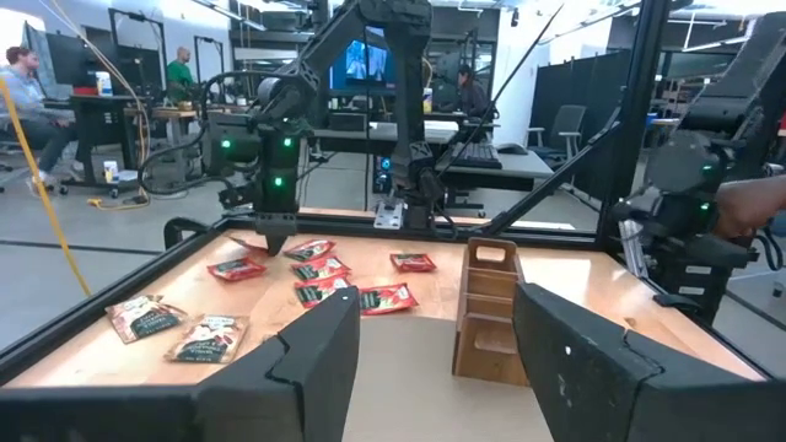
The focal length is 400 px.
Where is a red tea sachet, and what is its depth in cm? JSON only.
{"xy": [238, 269], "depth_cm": 58.4}
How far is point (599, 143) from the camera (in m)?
0.701
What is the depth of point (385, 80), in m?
1.537
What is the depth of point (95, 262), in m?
2.555
